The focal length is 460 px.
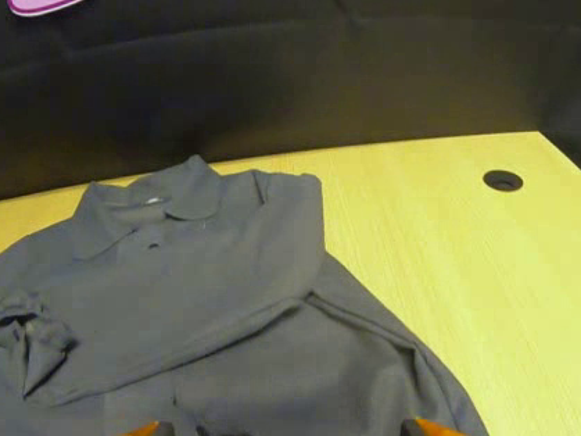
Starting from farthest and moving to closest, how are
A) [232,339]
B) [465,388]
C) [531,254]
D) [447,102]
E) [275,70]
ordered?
[447,102] > [275,70] > [531,254] > [232,339] > [465,388]

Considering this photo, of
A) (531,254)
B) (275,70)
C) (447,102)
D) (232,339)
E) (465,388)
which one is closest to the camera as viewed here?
(465,388)

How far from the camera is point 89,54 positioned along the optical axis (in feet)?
1.514

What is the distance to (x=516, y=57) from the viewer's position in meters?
0.525

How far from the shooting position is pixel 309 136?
24.77 inches

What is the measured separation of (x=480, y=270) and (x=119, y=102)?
488mm

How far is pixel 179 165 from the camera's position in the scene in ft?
2.099

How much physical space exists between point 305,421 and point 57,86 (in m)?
0.516

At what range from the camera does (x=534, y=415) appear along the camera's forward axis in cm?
27.8

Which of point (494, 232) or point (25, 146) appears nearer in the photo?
point (494, 232)

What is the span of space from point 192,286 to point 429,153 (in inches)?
15.67

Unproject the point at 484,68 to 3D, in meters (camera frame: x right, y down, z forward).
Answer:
(0.267, -0.235, 0.540)

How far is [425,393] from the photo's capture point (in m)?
0.310

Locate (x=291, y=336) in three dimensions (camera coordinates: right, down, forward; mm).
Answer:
(2, 118, 380)

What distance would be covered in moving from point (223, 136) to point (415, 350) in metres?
0.415

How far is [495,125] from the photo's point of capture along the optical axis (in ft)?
2.063

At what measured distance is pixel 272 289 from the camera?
1.367ft

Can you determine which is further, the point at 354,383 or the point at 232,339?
the point at 232,339

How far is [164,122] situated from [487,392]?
522 mm

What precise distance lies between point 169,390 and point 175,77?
0.406m

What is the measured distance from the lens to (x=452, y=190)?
1.775 feet

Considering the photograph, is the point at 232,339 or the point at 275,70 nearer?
the point at 232,339

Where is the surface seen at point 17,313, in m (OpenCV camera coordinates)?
(-0.292, 0.112, 0.400)
